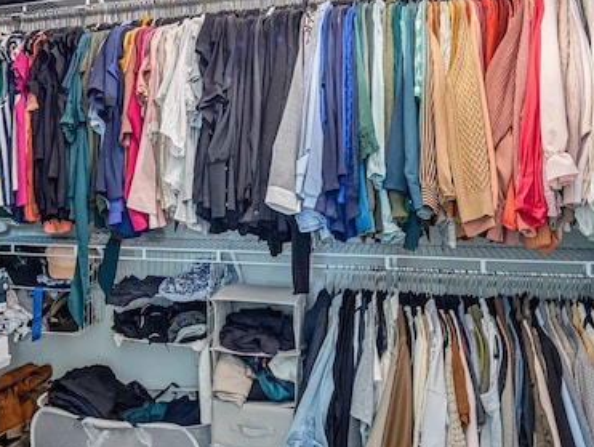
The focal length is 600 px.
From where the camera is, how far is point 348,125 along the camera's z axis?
1.91 metres

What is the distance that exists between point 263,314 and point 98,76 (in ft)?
3.66

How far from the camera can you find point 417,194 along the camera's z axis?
1886mm

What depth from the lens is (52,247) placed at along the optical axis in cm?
248

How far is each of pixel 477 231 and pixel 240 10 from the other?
1.19 meters

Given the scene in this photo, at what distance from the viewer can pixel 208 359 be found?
232 cm

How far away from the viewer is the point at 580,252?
2.35 m

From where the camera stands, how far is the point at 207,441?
92.0 inches

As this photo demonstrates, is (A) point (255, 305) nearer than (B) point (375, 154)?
No

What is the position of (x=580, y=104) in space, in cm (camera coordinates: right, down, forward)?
(81, -35, 185)

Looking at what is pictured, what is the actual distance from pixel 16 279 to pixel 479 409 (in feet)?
6.24

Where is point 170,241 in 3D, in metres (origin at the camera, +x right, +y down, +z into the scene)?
(-0.57, 0.08, 2.65)

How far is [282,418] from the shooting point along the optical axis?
2234mm

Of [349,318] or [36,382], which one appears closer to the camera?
[349,318]

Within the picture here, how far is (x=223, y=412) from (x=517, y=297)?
113 cm

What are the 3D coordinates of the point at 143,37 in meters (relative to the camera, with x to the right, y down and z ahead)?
(-0.58, -0.70, 2.15)

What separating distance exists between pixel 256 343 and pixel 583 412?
1030 millimetres

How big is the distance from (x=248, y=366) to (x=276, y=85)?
3.47ft

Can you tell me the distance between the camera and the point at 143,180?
2.11 metres

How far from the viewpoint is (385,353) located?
6.89 ft

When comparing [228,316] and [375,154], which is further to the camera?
[228,316]
